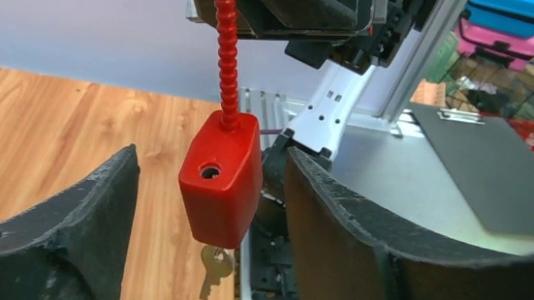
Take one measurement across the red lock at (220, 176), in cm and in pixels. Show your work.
Actual size ≈ 3.5 cm
Endpoints: (208, 242), (230, 131)
Size in pixels = √((230 − 208)² + (242 − 131)²) = 113 px
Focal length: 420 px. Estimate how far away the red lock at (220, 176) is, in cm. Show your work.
Distance = focal length × actual size ÷ size in pixels = 420 × 3.5 ÷ 113 = 13.0 cm
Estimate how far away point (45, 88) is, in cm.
70.9
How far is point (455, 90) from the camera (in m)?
2.185
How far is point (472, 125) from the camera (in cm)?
85.5
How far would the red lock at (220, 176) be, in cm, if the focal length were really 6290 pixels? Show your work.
Distance = focal length × actual size ÷ size in pixels = 6290 × 3.5 ÷ 113 = 194.8 cm
